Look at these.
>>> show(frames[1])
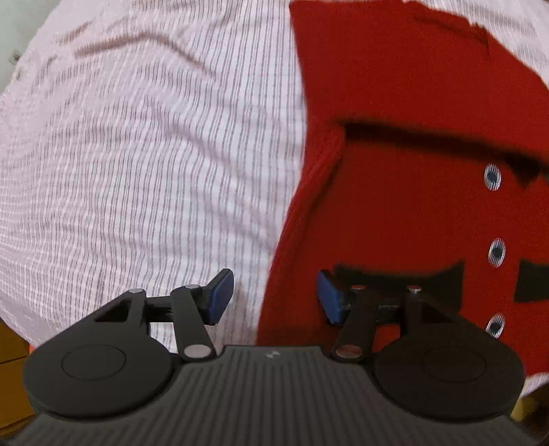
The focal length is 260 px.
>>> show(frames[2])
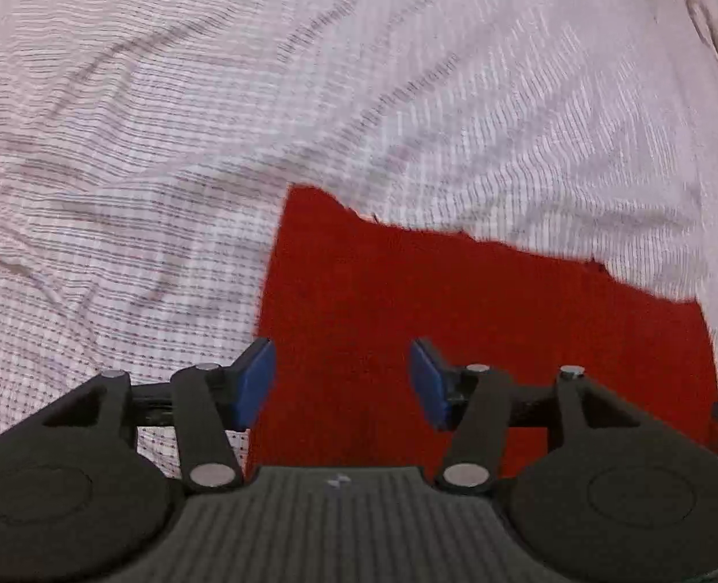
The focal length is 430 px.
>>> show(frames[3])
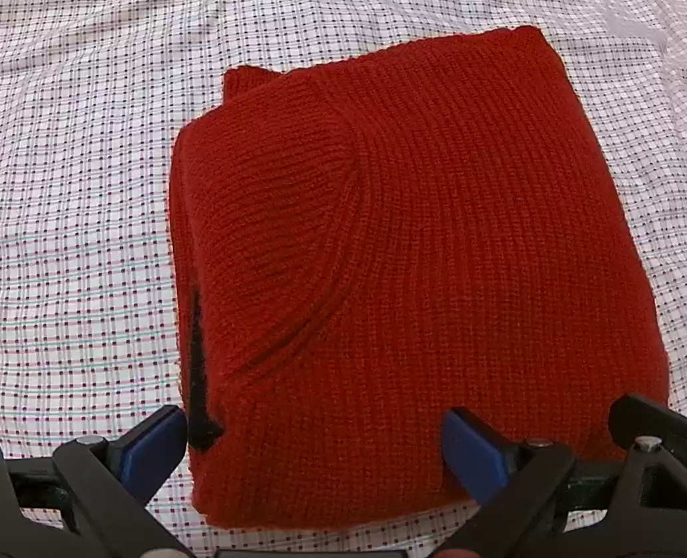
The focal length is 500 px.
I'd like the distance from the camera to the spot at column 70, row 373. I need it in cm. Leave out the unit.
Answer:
23.7
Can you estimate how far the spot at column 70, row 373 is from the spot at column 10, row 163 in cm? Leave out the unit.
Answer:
14.7
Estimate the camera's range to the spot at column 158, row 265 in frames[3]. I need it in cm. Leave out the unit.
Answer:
26.0
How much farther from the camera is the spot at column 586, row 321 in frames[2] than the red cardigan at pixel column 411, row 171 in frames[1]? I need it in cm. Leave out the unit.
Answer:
14.9
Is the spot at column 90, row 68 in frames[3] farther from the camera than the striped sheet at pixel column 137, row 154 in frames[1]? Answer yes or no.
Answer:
yes
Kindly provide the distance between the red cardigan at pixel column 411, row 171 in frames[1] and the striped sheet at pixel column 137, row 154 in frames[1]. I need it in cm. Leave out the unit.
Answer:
25.2
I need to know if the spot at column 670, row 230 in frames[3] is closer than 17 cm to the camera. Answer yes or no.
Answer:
no
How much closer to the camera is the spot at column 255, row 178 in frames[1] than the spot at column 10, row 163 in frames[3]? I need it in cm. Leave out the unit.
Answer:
6.0
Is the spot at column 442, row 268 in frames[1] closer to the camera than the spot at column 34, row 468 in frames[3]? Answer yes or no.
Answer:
no
